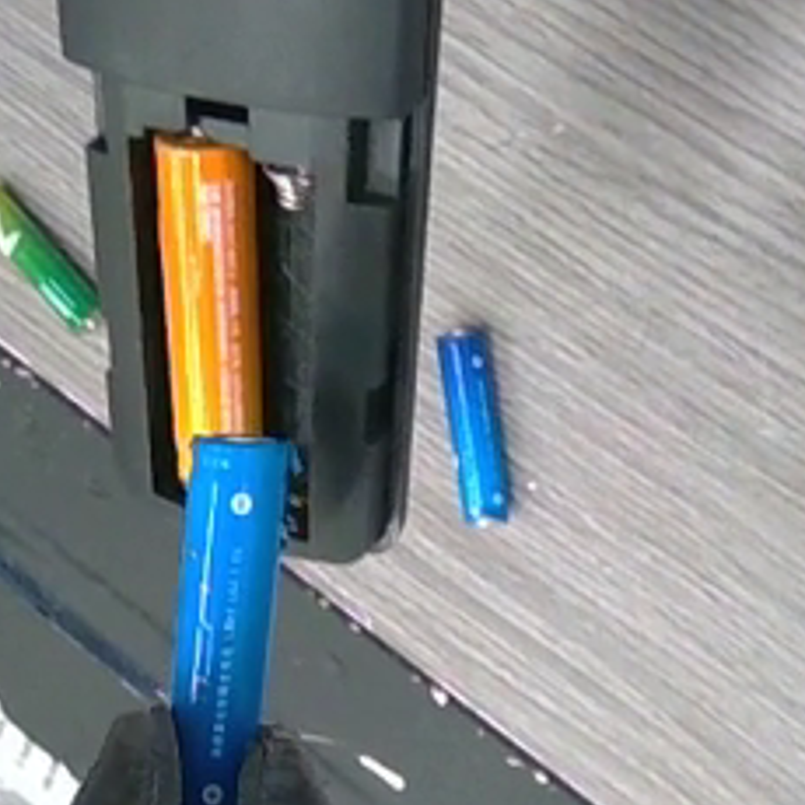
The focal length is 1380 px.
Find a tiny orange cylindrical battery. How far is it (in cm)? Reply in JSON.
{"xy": [208, 183], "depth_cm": 13.9}
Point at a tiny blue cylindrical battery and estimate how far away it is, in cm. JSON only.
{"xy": [463, 355], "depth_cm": 29.1}
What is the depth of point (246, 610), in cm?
13.7
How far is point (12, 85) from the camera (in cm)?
33.2
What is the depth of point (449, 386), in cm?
29.4
